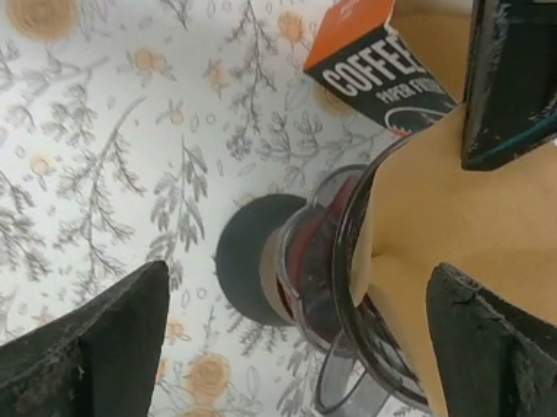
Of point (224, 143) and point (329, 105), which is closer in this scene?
point (224, 143)

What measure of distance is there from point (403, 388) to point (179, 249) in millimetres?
219

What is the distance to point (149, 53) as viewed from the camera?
1.227 feet

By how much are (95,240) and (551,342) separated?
1.032 feet

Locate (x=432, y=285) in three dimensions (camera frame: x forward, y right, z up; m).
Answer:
(0.141, 0.039, -0.019)

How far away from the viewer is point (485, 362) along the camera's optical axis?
102mm

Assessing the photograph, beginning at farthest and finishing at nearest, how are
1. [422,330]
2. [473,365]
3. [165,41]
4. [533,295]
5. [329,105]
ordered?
1. [329,105]
2. [165,41]
3. [533,295]
4. [422,330]
5. [473,365]

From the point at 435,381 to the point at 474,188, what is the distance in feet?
0.257

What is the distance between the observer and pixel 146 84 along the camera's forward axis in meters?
0.373

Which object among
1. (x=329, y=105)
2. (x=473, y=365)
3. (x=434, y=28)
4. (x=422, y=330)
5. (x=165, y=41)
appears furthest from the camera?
(x=329, y=105)

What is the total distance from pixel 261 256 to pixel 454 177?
18.1 cm

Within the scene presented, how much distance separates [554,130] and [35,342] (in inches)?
6.61

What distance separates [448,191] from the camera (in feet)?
0.716

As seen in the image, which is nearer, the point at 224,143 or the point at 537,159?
the point at 537,159

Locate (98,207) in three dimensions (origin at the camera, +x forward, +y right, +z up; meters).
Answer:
(0.363, -0.113, 0.001)

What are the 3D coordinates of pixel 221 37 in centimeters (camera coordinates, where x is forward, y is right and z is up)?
(39.0, -3.8, 11.7)

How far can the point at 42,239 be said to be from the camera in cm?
35.2

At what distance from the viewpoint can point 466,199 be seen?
0.723 feet

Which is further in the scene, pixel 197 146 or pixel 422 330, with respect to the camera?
pixel 197 146

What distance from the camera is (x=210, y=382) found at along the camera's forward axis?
1.258 feet

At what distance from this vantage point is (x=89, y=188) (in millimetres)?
361

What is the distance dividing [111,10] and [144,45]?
29 mm

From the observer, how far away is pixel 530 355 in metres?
0.085
